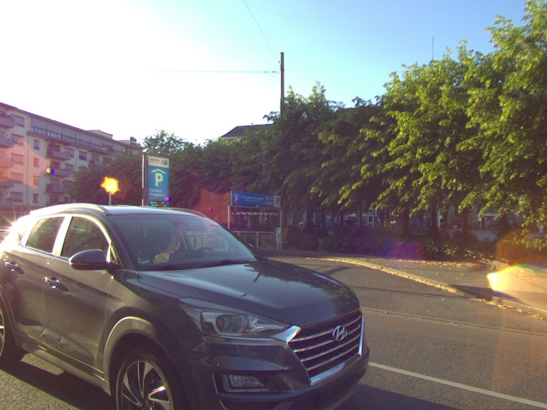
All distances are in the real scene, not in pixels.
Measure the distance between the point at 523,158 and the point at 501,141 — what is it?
977 millimetres

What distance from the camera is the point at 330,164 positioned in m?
17.9

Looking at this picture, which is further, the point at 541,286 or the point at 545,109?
the point at 545,109

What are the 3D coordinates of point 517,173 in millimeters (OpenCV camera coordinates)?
(7748, -973, 13228)

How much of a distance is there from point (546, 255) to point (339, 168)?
869 centimetres

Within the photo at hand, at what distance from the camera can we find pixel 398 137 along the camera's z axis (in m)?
17.3

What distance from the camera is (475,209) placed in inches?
574

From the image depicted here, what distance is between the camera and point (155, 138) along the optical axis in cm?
5650

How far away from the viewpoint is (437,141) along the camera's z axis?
14708 millimetres

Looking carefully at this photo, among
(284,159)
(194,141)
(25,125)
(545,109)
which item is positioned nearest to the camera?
(545,109)

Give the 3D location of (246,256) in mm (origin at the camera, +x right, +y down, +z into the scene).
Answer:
(-274, 510, 4080)

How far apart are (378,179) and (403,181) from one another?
1894 mm

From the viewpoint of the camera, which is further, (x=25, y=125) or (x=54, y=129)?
(x=54, y=129)

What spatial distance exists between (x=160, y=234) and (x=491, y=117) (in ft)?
40.6

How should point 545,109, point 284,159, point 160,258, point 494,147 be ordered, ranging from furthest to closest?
point 284,159
point 494,147
point 545,109
point 160,258

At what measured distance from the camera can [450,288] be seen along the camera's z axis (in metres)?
9.85

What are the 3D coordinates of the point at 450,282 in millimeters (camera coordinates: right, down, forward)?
(4470, 1912, 10344)

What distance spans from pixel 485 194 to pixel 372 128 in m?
5.56

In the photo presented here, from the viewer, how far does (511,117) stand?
11920mm

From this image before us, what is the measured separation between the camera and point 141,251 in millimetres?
4423

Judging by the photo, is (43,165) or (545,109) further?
(43,165)

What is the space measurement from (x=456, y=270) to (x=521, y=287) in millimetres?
2811

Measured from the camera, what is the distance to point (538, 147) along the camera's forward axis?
38.7ft
